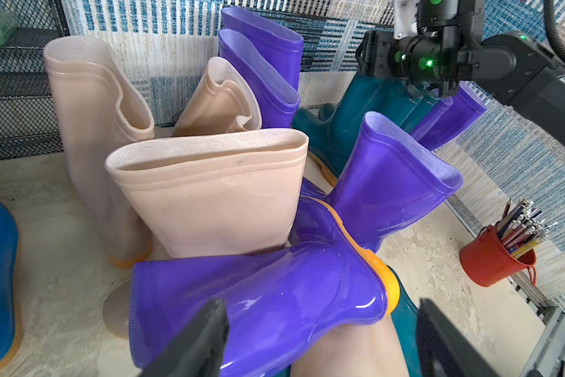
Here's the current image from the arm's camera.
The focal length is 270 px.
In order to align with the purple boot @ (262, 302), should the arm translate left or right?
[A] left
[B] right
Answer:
[A]
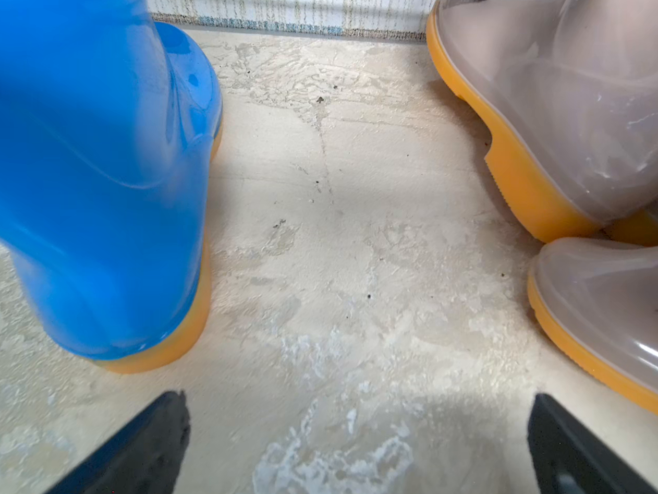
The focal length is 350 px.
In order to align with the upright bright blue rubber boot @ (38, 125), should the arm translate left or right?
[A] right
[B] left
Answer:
[B]
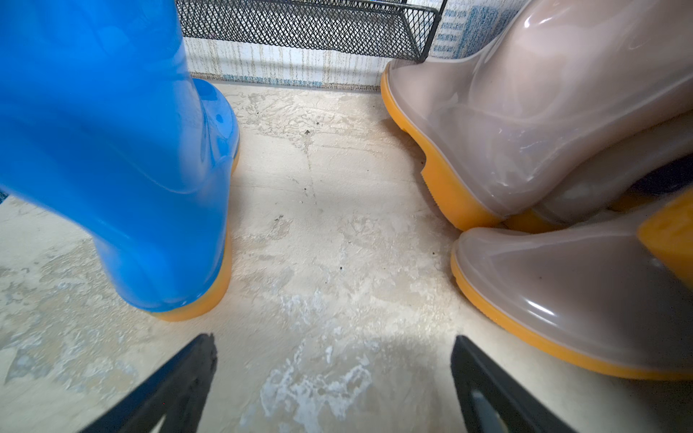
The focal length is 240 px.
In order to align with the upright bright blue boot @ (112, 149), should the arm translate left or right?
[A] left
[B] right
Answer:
[A]
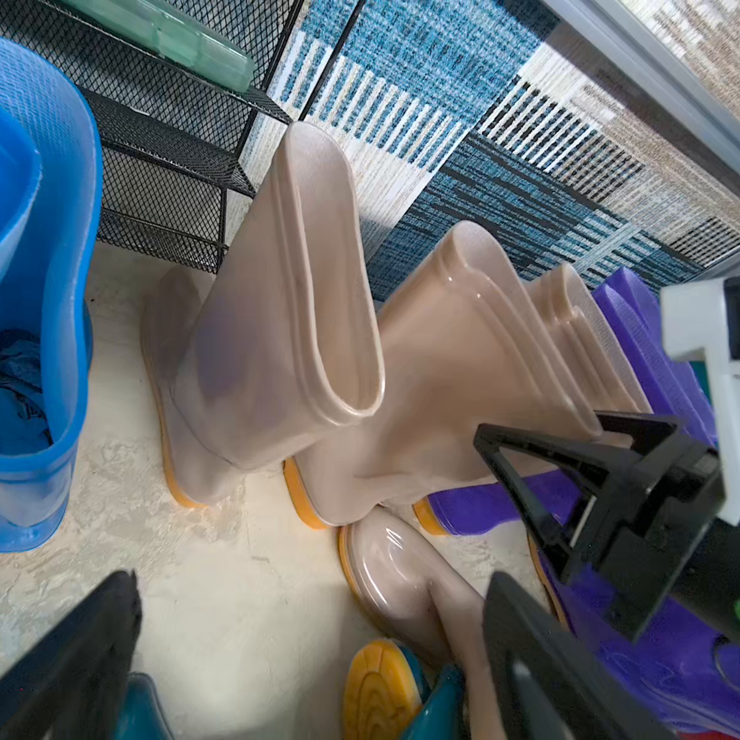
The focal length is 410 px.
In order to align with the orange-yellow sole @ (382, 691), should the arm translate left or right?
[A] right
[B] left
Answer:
[A]
